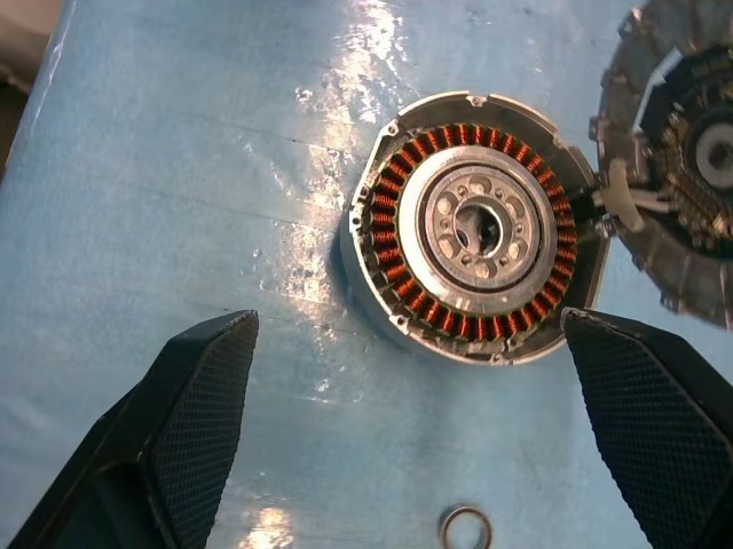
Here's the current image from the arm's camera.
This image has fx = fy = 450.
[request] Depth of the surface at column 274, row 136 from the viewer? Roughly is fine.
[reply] The surface at column 274, row 136 sits about 0.18 metres away.
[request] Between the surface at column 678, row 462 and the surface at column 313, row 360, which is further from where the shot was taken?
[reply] The surface at column 313, row 360 is the farther one.
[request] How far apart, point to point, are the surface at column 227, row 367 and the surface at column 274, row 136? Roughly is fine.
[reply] About 0.12 metres.
